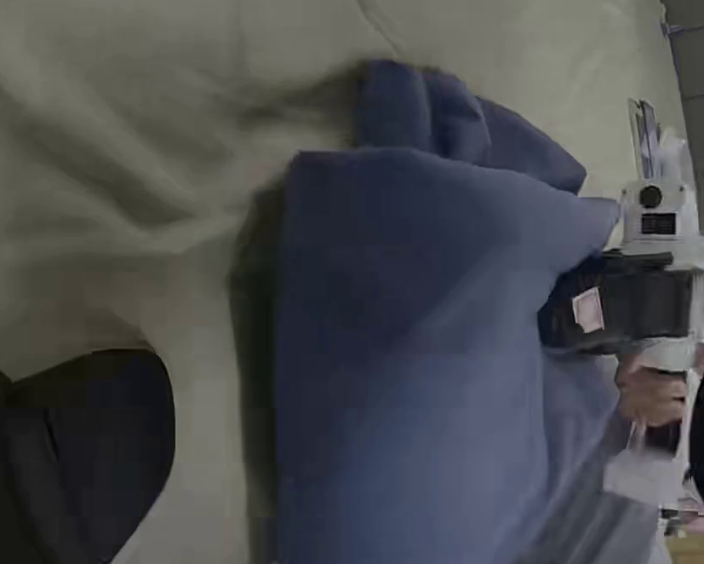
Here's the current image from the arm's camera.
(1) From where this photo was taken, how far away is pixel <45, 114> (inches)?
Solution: roughly 3.1 in
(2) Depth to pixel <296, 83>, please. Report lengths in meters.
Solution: roughly 0.129 m
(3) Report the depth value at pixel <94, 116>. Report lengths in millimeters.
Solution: roughly 86 mm
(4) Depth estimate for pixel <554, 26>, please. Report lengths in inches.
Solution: roughly 12.1 in
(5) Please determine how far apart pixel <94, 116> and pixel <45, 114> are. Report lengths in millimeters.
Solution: roughly 11 mm
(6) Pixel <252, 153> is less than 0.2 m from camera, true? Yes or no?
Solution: yes
